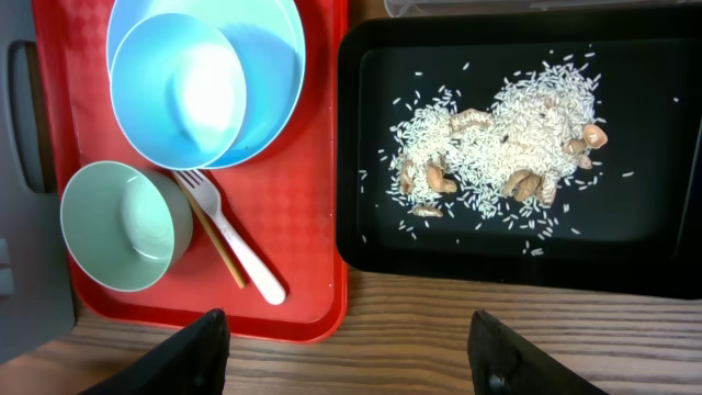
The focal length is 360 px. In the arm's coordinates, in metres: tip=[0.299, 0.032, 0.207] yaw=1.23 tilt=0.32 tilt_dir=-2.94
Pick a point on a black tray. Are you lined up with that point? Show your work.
Black tray: pixel (634, 215)
Going straight down, the gripper lands at: (392, 199)
Gap right in the image ≈ 0.185 m
Gap up in the image ≈ -0.006 m
Image right, in the arm's axes = (cos(yaw), sin(yaw)) = (cos(1.23), sin(1.23)) = (0.334, 0.942)
Image up, in the arm's axes = (-sin(yaw), cos(yaw)) = (-0.942, 0.334)
Move = gap right × image right + gap up × image up = 0.185 × (0.334, 0.942) + (-0.006) × (-0.942, 0.334) = (0.067, 0.172) m
Goal = tip + move = (0.299, 0.032) + (0.067, 0.172) = (0.366, 0.204) m
Length of the move = √(0.067² + 0.172²) = 0.185 m
Lined up (within 0.02 m)? 0.185 ≥ 0.02, so no
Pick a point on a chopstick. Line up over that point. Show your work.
Chopstick: pixel (203, 219)
Going straight down, the gripper lands at: (392, 199)
Gap right in the image ≈ -0.179 m
Gap up in the image ≈ -0.025 m
Image right, in the arm's axes = (cos(yaw), sin(yaw)) = (cos(1.23), sin(1.23)) = (0.334, 0.942)
Image up, in the arm's axes = (-sin(yaw), cos(yaw)) = (-0.942, 0.334)
Move = gap right × image right + gap up × image up = -0.179 × (0.334, 0.942) + (-0.025) × (-0.942, 0.334) = (-0.036, -0.177) m
Goal = tip + move = (0.299, 0.032) + (-0.036, -0.177) = (0.263, -0.145) m
Length of the move = √((-0.036)² + (-0.177)²) = 0.181 m
Lined up already (within 0.02 m)? 0.181 ≥ 0.02, so no
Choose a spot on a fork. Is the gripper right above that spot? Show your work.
Fork: pixel (199, 184)
Going straight down, the gripper lands at: (392, 199)
Gap right in the image ≈ -0.181 m
Gap up in the image ≈ 0.008 m
Image right, in the arm's axes = (cos(yaw), sin(yaw)) = (cos(1.23), sin(1.23)) = (0.334, 0.942)
Image up, in the arm's axes = (-sin(yaw), cos(yaw)) = (-0.942, 0.334)
Move = gap right × image right + gap up × image up = -0.181 × (0.334, 0.942) + 0.008 × (-0.942, 0.334) = (-0.068, -0.168) m
Goal = tip + move = (0.299, 0.032) + (-0.068, -0.168) = (0.231, -0.136) m
Length of the move = √((-0.068)² + (-0.168)²) = 0.181 m
Lined up (within 0.02 m)? 0.181 ≥ 0.02, so no
